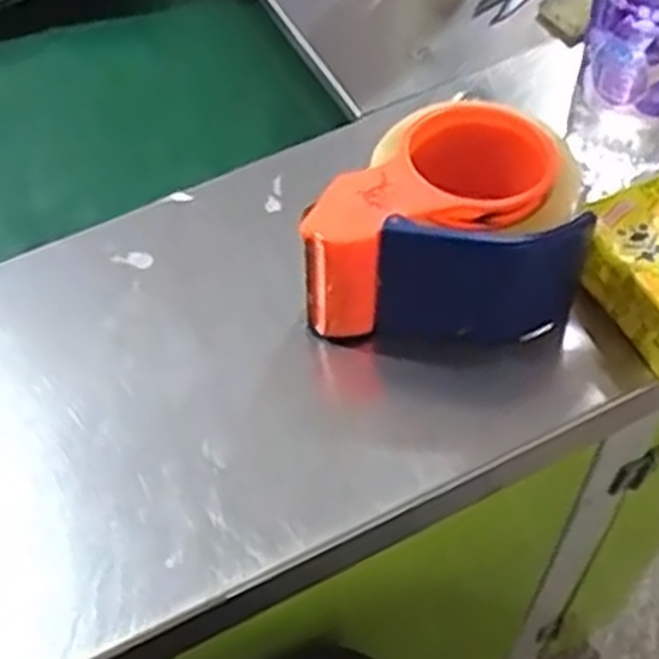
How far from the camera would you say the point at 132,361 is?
50.6cm

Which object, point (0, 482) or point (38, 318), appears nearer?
point (0, 482)

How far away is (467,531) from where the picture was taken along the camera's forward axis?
0.66 meters

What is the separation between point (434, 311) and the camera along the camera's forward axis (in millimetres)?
491

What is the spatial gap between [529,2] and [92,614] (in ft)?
1.60

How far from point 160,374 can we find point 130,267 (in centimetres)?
7.3

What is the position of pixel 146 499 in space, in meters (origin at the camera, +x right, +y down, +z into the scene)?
(-0.088, 0.082, 0.454)

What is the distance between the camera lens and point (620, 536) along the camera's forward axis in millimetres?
804

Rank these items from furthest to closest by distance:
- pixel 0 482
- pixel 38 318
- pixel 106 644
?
pixel 38 318
pixel 0 482
pixel 106 644

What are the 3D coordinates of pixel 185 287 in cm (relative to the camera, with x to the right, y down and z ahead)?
(-8.0, -2.3, 53.2)

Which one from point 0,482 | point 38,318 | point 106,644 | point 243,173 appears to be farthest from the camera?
point 243,173

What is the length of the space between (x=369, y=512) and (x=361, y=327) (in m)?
0.10

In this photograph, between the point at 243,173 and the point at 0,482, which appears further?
the point at 243,173

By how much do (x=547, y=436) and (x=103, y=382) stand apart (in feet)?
0.75

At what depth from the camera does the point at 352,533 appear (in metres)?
0.45

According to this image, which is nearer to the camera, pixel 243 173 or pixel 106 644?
pixel 106 644

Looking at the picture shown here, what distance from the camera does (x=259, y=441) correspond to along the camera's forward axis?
1.563 feet

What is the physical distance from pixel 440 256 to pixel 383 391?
0.269 ft

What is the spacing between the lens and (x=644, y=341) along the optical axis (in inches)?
19.11

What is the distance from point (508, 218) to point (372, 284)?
0.07 meters

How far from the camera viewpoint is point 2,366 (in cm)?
50.5

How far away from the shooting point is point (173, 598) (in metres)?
0.43

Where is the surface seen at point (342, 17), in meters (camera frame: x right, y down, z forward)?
(0.013, -0.305, 0.952)
